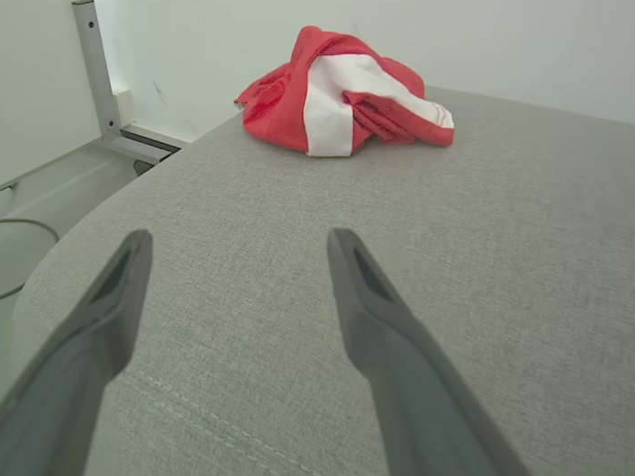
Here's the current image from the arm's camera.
The scene depth at the spot at pixel <261, 193> is 33.7 cm.
Looking through the camera, the spot at pixel <471, 171> is about 36.3 cm away.
Relative to the camera, the spot at pixel <260, 48> sits at a depth of 79.9 cm.
The depth of the spot at pixel <294, 245> is 29.5 cm.
